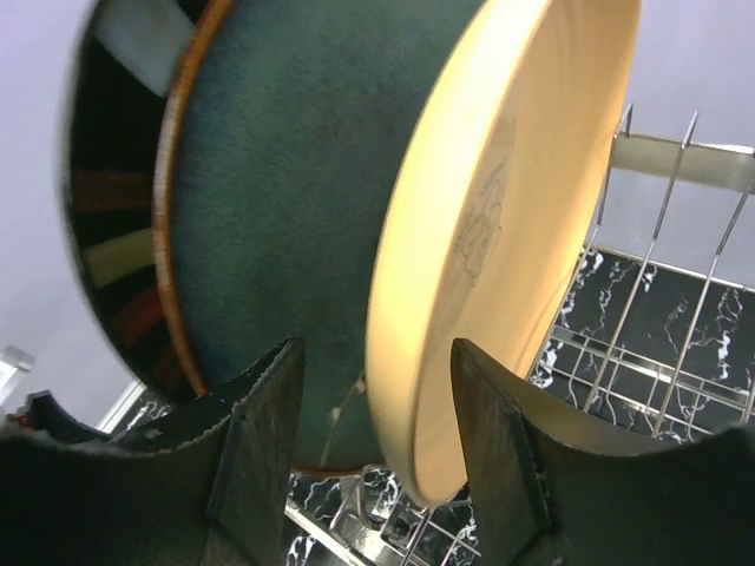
> Lateral offset direction of the dark plate at (284, 201) relative to the TCP: left or right? Reply in plain English.
The answer is left.
> Report the distance the dark plate at (284, 201) lies ahead of the fingertips along the gripper's heading. Reply in plain English.
I'd say 34 mm.
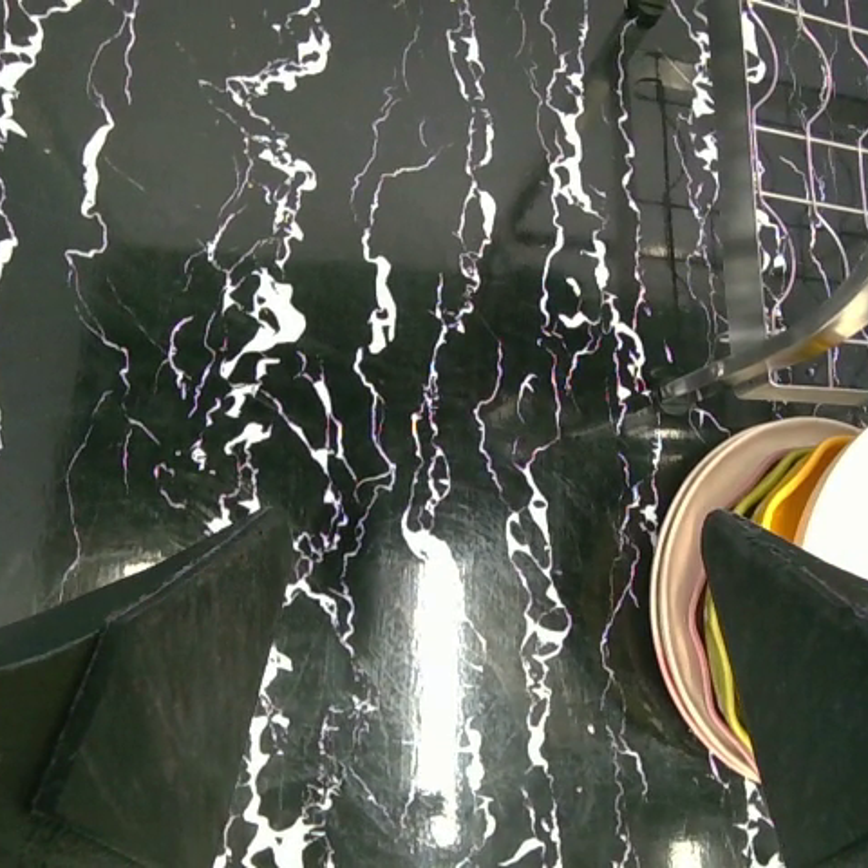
> Lateral offset direction of the dish rack at (740, 198) relative to the TCP: left or right? Reply in plain English.
The answer is right.
> Report the distance the dish rack at (740, 198) lies ahead of the fingertips along the gripper's heading. Reply in plain English.
I'd say 249 mm.
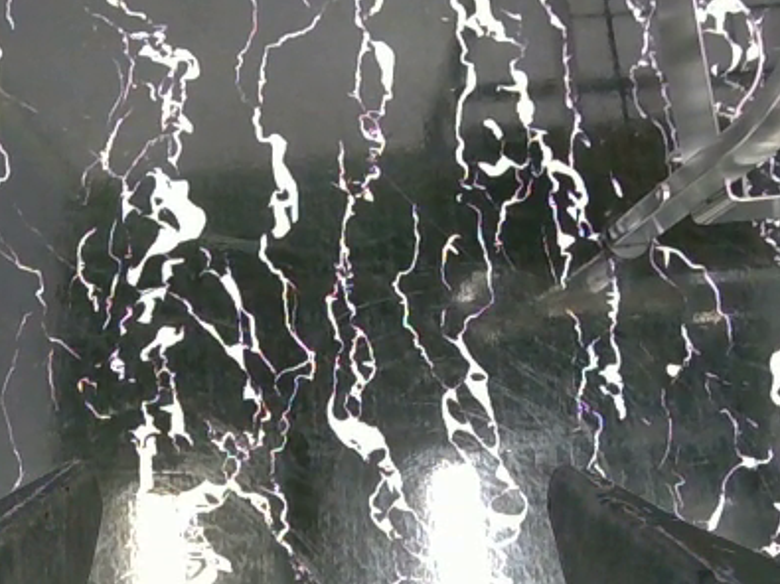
> Lateral offset direction of the rack leg at (773, 103) relative to the TCP: left or right? Reply in plain English.
The answer is right.
> Report the distance the rack leg at (773, 103) lies ahead of the fingertips along the gripper's heading. Reply in plain English.
I'd say 146 mm.
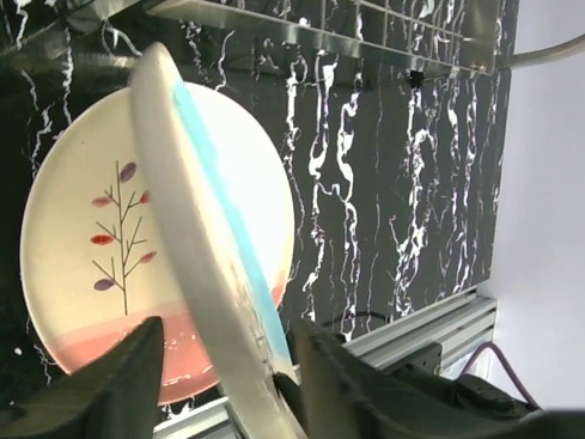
> Lateral offset direction of the pink-banded plate at (84, 251) relative to the TCP: left or right? Reply in plain English.
The answer is left.
> Report the distance the pink-banded plate at (84, 251) lies ahead of the fingertips along the gripper's heading. Reply in plain English.
I'd say 96 mm.
